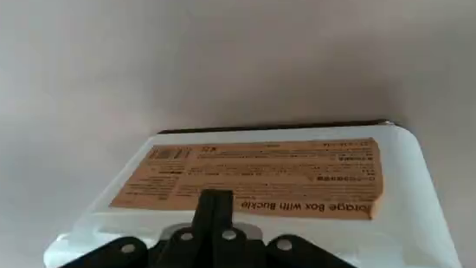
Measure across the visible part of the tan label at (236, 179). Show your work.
True size ≈ 15.3 cm
Edges: (129, 179), (382, 179)
Apparent size = 382 − 129 = 253 px
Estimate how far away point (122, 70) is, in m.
0.251
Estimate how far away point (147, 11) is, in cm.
21.9
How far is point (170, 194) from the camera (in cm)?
19.4
